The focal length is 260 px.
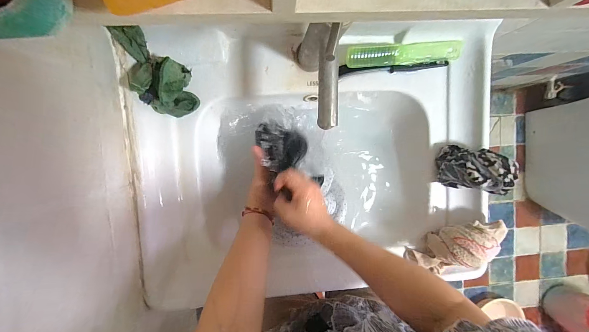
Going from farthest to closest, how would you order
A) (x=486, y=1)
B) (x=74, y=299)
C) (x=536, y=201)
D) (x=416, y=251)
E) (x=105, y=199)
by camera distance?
(x=536, y=201)
(x=416, y=251)
(x=105, y=199)
(x=74, y=299)
(x=486, y=1)

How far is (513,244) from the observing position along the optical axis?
135.9 cm

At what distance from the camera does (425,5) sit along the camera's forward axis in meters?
0.197

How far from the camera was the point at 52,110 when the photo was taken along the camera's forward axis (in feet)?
0.907

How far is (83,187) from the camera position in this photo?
31.1 centimetres

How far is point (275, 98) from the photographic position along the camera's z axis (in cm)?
49.2

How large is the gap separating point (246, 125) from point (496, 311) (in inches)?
64.86

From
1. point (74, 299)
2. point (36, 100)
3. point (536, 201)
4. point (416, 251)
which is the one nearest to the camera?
point (36, 100)

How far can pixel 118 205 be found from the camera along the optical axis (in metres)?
0.375

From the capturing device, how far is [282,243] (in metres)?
0.494

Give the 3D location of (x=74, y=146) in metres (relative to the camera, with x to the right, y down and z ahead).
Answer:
(-0.259, -0.022, 0.302)

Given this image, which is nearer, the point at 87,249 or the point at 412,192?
the point at 87,249

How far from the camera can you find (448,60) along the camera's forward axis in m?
0.460

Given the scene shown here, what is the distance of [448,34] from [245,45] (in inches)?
13.55

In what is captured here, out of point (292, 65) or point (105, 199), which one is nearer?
point (105, 199)

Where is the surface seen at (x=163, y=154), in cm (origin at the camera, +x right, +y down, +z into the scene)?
(-21.9, -1.9, 43.1)

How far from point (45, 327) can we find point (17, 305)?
0.143 feet

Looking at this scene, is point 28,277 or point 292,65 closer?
point 28,277

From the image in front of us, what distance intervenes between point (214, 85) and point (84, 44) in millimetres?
173

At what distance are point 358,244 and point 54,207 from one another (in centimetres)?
36.8

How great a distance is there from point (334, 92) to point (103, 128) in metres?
0.316

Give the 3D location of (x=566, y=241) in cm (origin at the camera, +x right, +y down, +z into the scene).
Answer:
(149.1, 41.1, 141.0)

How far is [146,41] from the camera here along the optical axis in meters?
0.396
